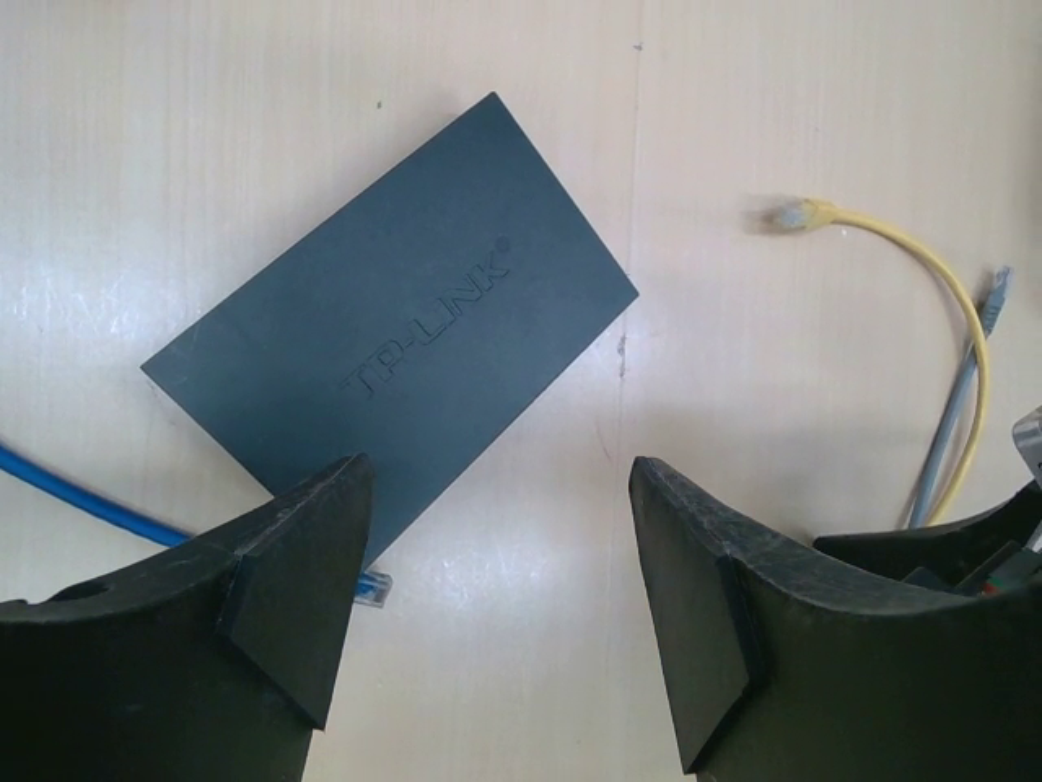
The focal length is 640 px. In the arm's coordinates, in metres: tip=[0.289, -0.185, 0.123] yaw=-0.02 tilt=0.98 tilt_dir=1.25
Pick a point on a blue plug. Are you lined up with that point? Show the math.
Blue plug: at (372, 590)
Where the gripper would land if lowered vertically: (410, 452)
Error right in the picture ≈ -0.010 m
Error up in the picture ≈ -0.053 m
Picture right, in the arm's axes = (cos(yaw), sin(yaw)) = (cos(-0.02), sin(-0.02)) = (1.000, -0.020)
Picture up, in the arm's axes = (-sin(yaw), cos(yaw)) = (0.020, 1.000)
Move = error right × picture right + error up × picture up = -0.010 × (1.000, -0.020) + (-0.053) × (0.020, 1.000) = (-0.011, -0.053) m
New position = tip + move = (0.289, -0.185) + (-0.011, -0.053) = (0.278, -0.238) m
Distance to move = √((-0.011)² + (-0.053)²) = 0.054 m
Lined up (within 0.02 m)? 0.054 ≥ 0.02, so no
